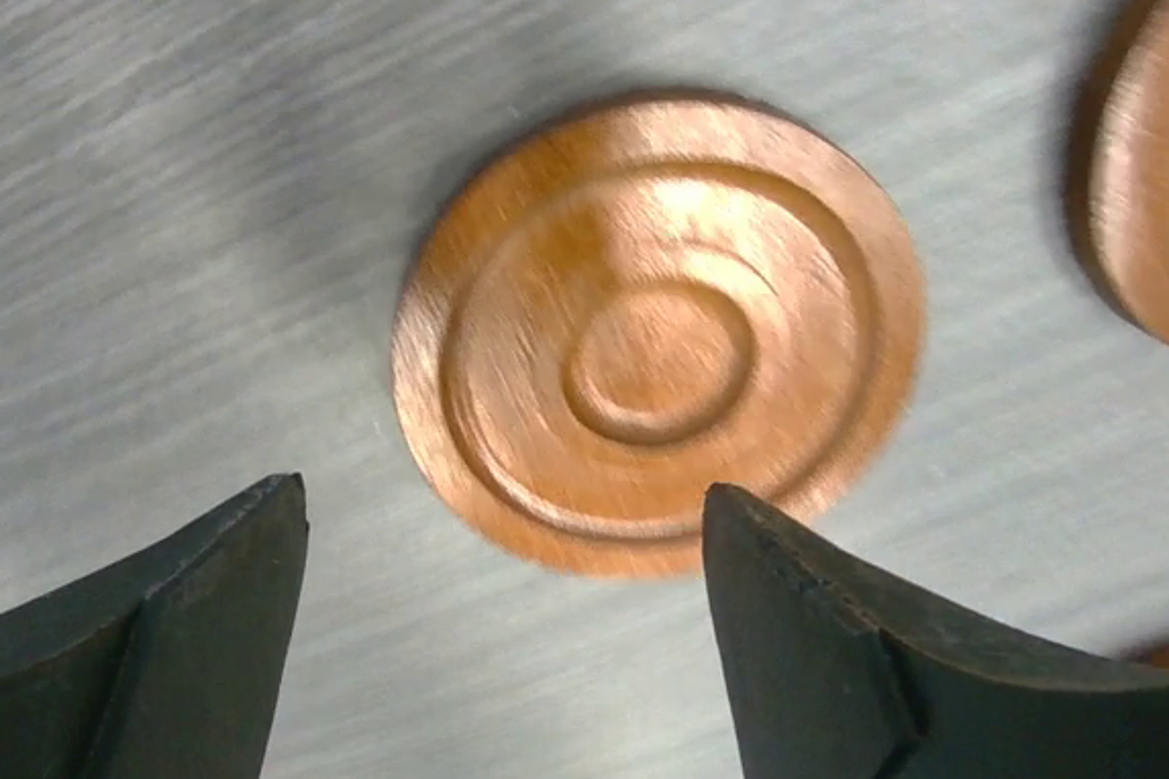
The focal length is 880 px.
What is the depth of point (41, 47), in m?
0.15
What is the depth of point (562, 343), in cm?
18.0
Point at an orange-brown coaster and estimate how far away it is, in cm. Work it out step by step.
Pixel: (664, 310)
Edge pixels: (413, 447), (898, 218)
Apparent size = √((898 - 413)² + (447 - 218)²) = 536 px
True size ≈ 10.9 cm
Depth = focal length · true size / apparent size = 880 · 10.9 / 536 = 17.9 cm
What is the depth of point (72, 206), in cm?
16.9
